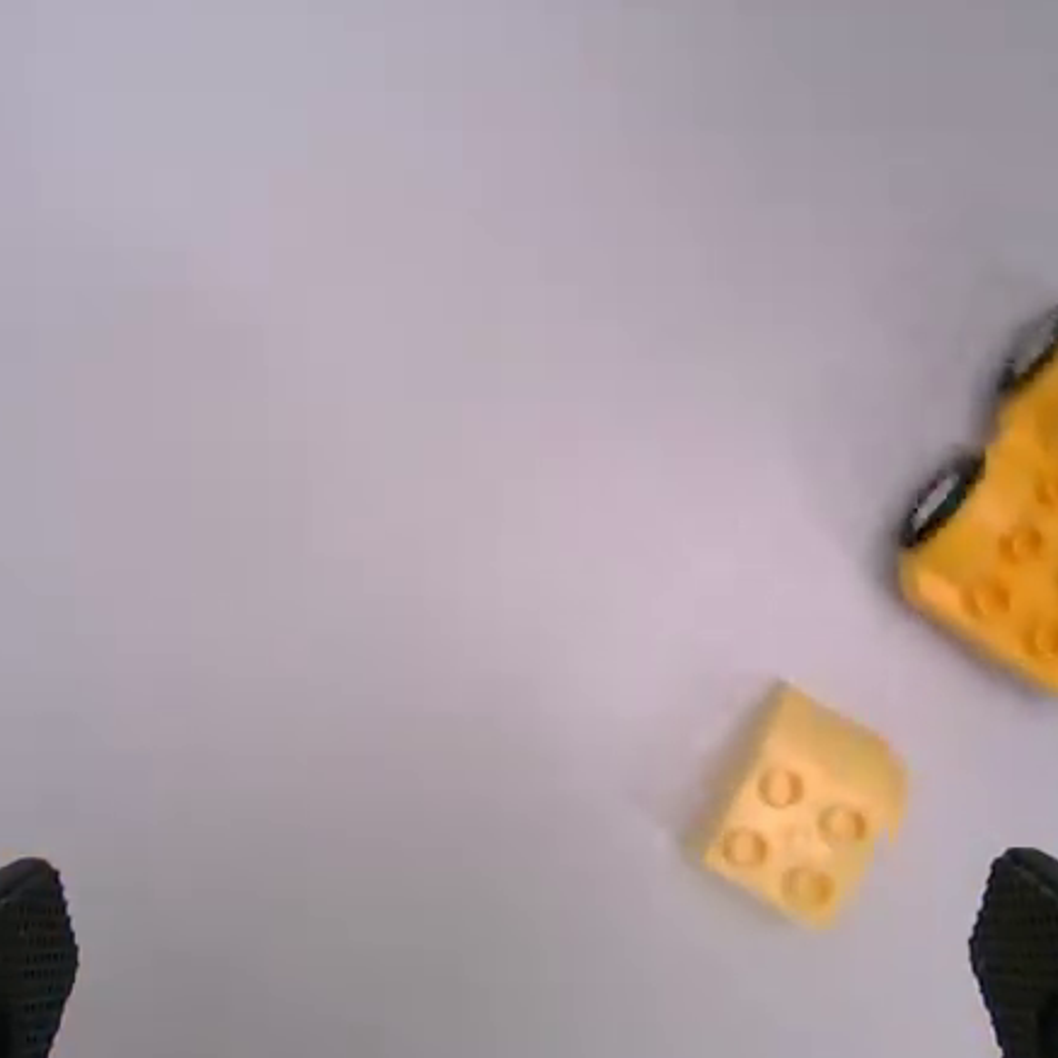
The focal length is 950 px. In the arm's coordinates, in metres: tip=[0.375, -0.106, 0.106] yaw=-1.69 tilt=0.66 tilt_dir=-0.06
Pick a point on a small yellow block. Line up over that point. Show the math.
Small yellow block: pixel (817, 797)
Going straight down, the gripper lands at: (552, 821)
Error right in the picture ≈ 0.058 m
Error up in the picture ≈ 0.007 m
Picture right, in the arm's axes = (cos(yaw), sin(yaw)) = (cos(-1.69), sin(-1.69)) = (-0.119, -0.993)
Picture up, in the arm's axes = (-sin(yaw), cos(yaw)) = (0.993, -0.119)
Move = error right × picture right + error up × picture up = 0.058 × (-0.119, -0.993) + 0.007 × (0.993, -0.119) = (0.000, -0.058) m
New position = tip + move = (0.375, -0.106) + (0.000, -0.058) = (0.375, -0.164) m
Distance to move = √(0.000² + (-0.058)²) = 0.058 m
Lined up before moving (within 0.02 m)? 0.058 ≥ 0.02, so no
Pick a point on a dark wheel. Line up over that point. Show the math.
Dark wheel: pixel (945, 495)
Going straight down, the gripper lands at: (552, 821)
Error right in the picture ≈ 0.091 m
Error up in the picture ≈ 0.073 m
Picture right, in the arm's axes = (cos(yaw), sin(yaw)) = (cos(-1.69), sin(-1.69)) = (-0.119, -0.993)
Picture up, in the arm's axes = (-sin(yaw), cos(yaw)) = (0.993, -0.119)
Move = error right × picture right + error up × picture up = 0.091 × (-0.119, -0.993) + 0.073 × (0.993, -0.119) = (0.062, -0.099) m
New position = tip + move = (0.375, -0.106) + (0.062, -0.099) = (0.437, -0.205) m
Distance to move = √(0.062² + (-0.099)²) = 0.117 m
Lined up before moving (within 0.02 m)? 0.117 ≥ 0.02, so no
